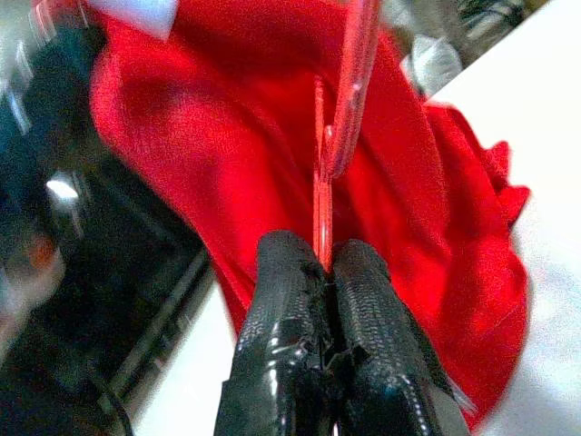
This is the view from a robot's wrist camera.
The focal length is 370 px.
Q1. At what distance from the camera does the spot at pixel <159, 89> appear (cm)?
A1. 12.8 cm

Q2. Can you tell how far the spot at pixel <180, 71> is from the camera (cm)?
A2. 13.0 cm

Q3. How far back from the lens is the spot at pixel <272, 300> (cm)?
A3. 6.4 cm

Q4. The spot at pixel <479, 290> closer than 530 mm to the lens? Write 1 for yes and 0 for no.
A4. 1

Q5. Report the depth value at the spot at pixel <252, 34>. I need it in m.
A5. 0.130 m

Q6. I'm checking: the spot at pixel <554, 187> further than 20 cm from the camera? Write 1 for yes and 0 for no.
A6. 1

